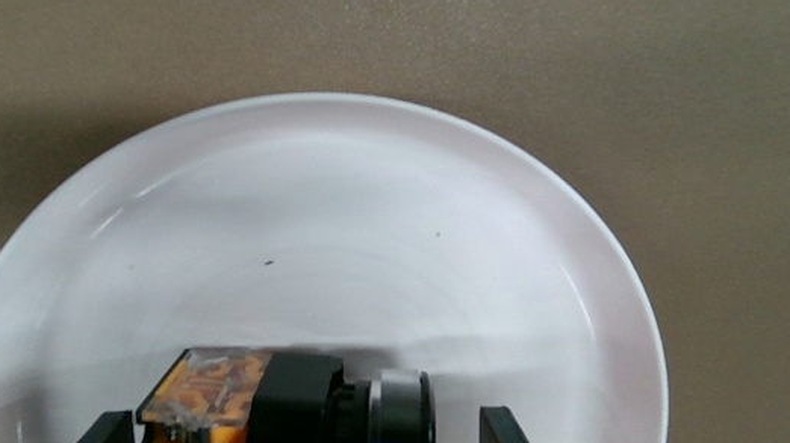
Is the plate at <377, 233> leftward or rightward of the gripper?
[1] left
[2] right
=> 2
